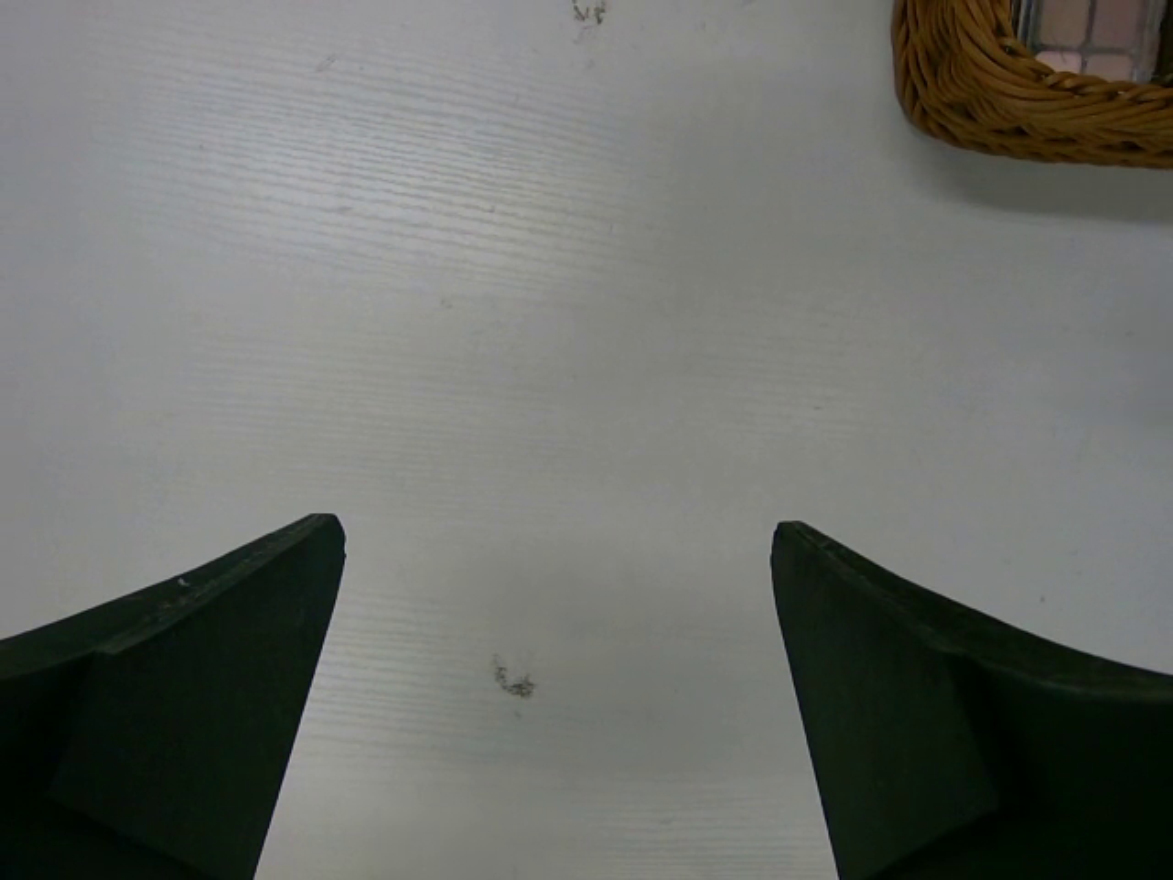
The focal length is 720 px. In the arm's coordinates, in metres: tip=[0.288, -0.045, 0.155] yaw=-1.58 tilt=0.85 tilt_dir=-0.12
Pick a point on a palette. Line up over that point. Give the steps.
Palette: at (1102, 37)
Going straight down, the gripper lands at: (521, 479)
Offset right in the image ≈ 0.217 m
Offset up in the image ≈ 0.170 m
Image right, in the arm's axes = (cos(yaw), sin(yaw)) = (cos(-1.58), sin(-1.58)) = (-0.009, -1.000)
Image up, in the arm's axes = (-sin(yaw), cos(yaw)) = (1.000, -0.009)
Move = offset right × image right + offset up × image up = 0.217 × (-0.009, -1.000) + 0.170 × (1.000, -0.009) = (0.168, -0.219) m
New position = tip + move = (0.288, -0.045) + (0.168, -0.219) = (0.456, -0.264) m
Distance to move = √(0.168² + (-0.219)²) = 0.276 m
Lined up already (within 0.02 m)? 0.276 ≥ 0.02, so no
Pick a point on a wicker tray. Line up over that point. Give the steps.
Wicker tray: at (975, 90)
Going straight down, the gripper lands at: (521, 479)
Offset right in the image ≈ 0.159 m
Offset up in the image ≈ 0.141 m
Image right, in the arm's axes = (cos(yaw), sin(yaw)) = (cos(-1.58), sin(-1.58)) = (-0.009, -1.000)
Image up, in the arm's axes = (-sin(yaw), cos(yaw)) = (1.000, -0.009)
Move = offset right × image right + offset up × image up = 0.159 × (-0.009, -1.000) + 0.141 × (1.000, -0.009) = (0.140, -0.160) m
New position = tip + move = (0.288, -0.045) + (0.140, -0.160) = (0.428, -0.205) m
Distance to move = √(0.140² + (-0.160)²) = 0.213 m
Lined up already (within 0.02 m)? 0.213 ≥ 0.02, so no
